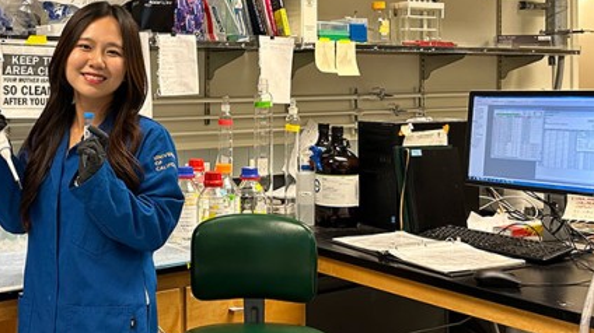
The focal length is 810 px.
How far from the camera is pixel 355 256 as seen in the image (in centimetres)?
227

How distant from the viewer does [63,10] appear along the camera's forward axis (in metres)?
2.35

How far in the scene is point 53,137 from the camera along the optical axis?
71.8 inches

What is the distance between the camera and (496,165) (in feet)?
8.11

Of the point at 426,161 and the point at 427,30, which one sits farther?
the point at 427,30

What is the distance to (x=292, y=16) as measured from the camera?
2.90 m

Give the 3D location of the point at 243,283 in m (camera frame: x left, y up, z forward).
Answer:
(0.14, -0.29, 2.02)

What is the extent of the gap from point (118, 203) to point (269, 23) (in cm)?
137

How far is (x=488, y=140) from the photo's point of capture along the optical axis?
2492mm

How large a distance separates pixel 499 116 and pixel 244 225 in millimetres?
897

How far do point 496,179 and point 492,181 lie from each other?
0.01 metres

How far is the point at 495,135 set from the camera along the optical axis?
2.48m

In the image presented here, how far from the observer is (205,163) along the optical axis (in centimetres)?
285

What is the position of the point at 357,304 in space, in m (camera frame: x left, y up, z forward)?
(-0.19, -0.44, 2.67)

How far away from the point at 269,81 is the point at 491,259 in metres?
1.03

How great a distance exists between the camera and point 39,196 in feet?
5.86

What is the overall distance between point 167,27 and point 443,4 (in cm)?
160

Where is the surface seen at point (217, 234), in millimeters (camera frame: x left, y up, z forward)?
(197, -168, 2005)

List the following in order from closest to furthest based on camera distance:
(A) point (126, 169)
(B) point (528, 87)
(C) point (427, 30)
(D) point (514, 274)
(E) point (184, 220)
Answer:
(A) point (126, 169), (D) point (514, 274), (E) point (184, 220), (C) point (427, 30), (B) point (528, 87)

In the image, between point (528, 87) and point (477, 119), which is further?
point (528, 87)

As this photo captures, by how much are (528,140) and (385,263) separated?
1.88 ft

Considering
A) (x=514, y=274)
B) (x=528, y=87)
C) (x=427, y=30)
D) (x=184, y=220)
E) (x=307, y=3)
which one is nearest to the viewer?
(x=514, y=274)

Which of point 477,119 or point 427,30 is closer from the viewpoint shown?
point 477,119
